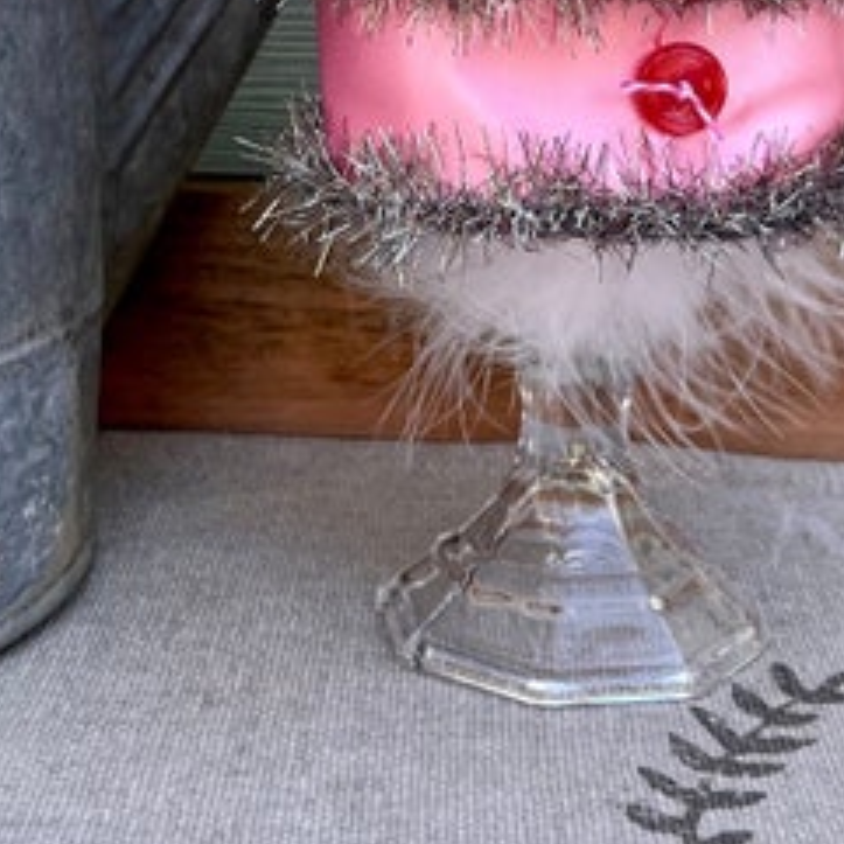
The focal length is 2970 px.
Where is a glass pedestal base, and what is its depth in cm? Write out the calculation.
Pixel: (569, 579)
Opposite edges: (436, 544), (758, 632)
Span in the image = sqrt((758 - 436)**2 + (632 - 544)**2) = 334 px
Actual span ~ 6.4 cm
Distance = focal length * actual span / span in the image = 2970 * 6.4 / 334 = 56.9 cm
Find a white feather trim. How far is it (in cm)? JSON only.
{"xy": [639, 323], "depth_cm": 54.3}
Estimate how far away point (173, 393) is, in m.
0.70
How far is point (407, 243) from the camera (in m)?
0.53
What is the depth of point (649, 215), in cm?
51.4
